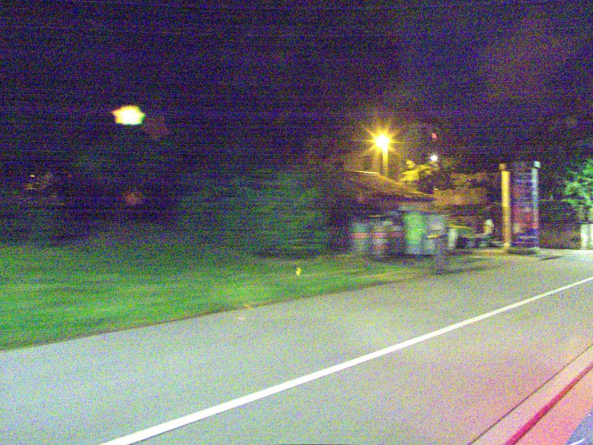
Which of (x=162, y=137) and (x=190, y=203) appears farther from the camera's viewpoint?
(x=190, y=203)

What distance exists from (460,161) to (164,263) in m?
25.2

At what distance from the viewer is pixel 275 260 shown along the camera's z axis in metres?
11.8

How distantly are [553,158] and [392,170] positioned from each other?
1601 cm

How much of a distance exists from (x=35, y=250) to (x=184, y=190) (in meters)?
4.90

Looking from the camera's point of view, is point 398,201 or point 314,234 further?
point 398,201

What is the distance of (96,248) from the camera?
12141 millimetres

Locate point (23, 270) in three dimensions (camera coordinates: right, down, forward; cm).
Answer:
(-653, 110, 917)

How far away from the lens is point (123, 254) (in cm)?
1142

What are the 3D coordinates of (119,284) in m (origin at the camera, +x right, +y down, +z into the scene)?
(-3.71, 1.26, 7.94)

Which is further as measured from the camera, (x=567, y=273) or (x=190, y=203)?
(x=190, y=203)

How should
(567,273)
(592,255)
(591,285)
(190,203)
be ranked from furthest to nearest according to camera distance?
(592,255)
(190,203)
(567,273)
(591,285)

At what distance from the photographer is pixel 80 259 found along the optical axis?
10622 millimetres

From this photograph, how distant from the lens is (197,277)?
930 cm

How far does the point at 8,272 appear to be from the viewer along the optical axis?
8944mm

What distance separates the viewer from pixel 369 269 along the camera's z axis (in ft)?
36.0

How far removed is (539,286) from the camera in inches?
318

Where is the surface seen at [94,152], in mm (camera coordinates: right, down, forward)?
(-6051, -2022, 11338)

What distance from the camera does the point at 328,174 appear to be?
1377cm

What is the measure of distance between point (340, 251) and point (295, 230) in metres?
2.16

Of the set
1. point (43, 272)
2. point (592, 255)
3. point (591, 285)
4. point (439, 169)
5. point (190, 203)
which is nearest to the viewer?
point (591, 285)

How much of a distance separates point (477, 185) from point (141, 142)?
21.2 meters

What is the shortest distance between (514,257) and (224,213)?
11724 mm
